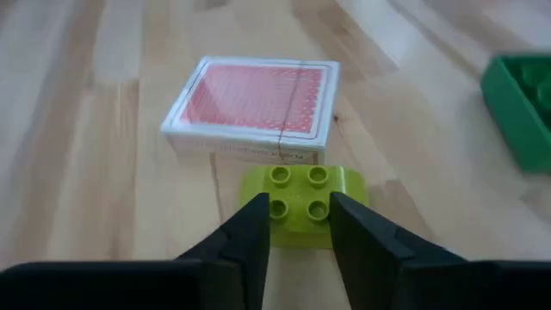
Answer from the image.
I'm curious, is the pink-backed card pack narrower than 200 mm?
[A] Yes
[B] No
A
As the frame is displayed, does the pink-backed card pack sit down or up from the lime-green four-stud brick @ (300, 202)?
[A] up
[B] down
A
